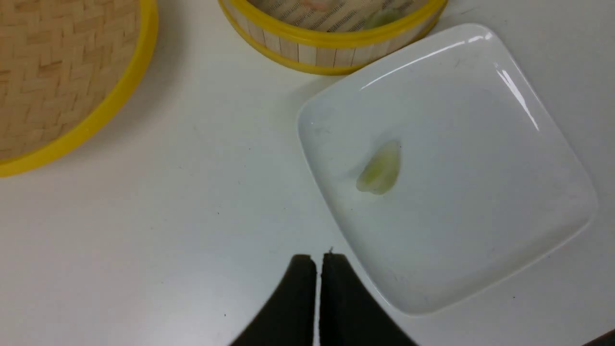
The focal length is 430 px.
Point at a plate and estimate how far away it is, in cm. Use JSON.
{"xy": [490, 201], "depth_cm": 42.6}
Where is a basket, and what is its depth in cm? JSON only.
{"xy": [310, 40], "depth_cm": 38.4}
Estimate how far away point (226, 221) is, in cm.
41.8
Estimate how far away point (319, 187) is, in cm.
42.0
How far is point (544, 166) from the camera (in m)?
0.434
